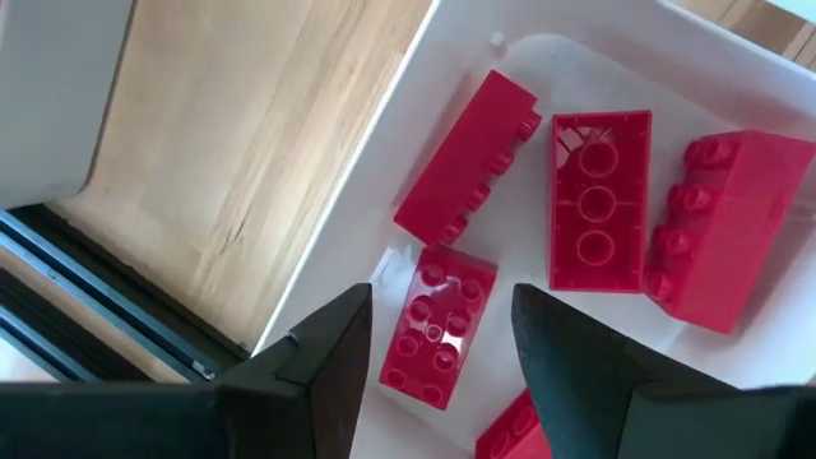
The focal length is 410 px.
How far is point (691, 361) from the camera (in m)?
0.160
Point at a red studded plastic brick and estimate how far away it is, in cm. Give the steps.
Pixel: (602, 140)
Endpoints: (598, 291), (601, 114)
Size in the image = √((601 - 598)² + (291 - 114)²) = 177 px
Physical size ≈ 6.2 cm
Distance = focal length · physical size / size in the image = 410 · 6.2 / 177 = 14.4 cm
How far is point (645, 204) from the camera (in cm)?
13.9
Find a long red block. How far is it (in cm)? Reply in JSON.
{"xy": [514, 439], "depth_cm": 16.5}
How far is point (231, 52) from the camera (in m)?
0.201
